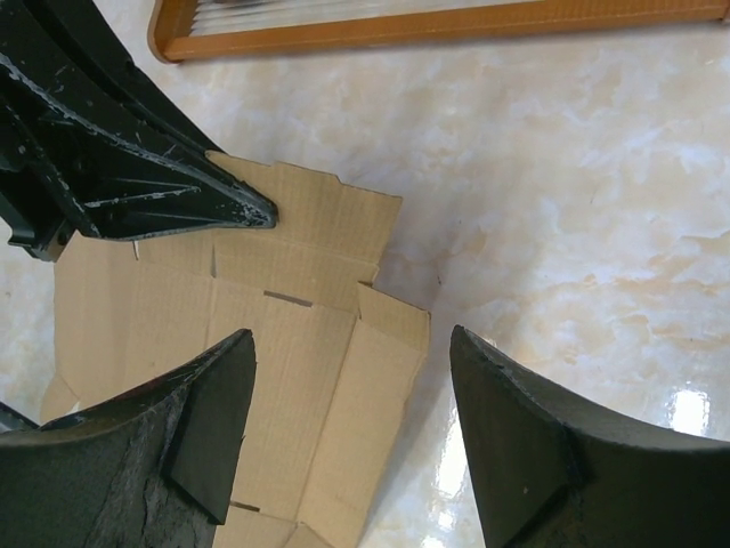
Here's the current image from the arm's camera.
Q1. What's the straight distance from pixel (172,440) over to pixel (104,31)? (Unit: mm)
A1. About 159 millimeters apart.

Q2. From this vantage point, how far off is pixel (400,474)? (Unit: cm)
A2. About 31.0 centimeters.

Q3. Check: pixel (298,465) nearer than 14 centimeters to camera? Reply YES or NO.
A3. NO

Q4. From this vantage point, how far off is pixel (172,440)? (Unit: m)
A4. Pixel (172,440) sits about 0.082 meters away.

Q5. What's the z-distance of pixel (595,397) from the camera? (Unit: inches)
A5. It's roughly 10.7 inches from the lens.

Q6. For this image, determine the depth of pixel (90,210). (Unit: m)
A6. Depth: 0.188 meters.

